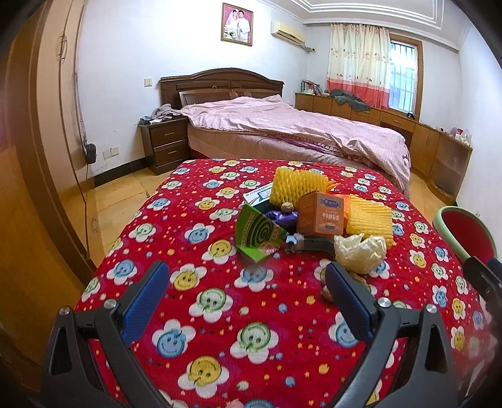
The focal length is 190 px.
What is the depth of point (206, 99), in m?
1.97
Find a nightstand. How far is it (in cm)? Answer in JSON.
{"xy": [165, 144], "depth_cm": 165.3}
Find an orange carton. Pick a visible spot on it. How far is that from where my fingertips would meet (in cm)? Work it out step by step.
Where the fingertips would meet: at (248, 257), depth ≈ 13.1 cm
Orange carton: at (322, 215), depth ≈ 20.8 cm
Forward = object depth - fingertip depth = 20.8 - 13.1 = 7.7 cm
Right of the fingertips ≈ 8.3 cm
Down from the fingertips ≈ -2.6 cm
Straight-line distance = sqrt(forward^2 + right^2 + down^2) = sqrt(7.7^2 + 8.3^2 + (-2.6)^2) = 11.6 cm
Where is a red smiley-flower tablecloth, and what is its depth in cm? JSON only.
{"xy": [201, 238], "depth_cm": 24.5}
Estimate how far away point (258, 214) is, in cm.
22.9
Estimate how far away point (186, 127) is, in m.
1.72
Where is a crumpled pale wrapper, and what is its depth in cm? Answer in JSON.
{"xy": [359, 251], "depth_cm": 16.9}
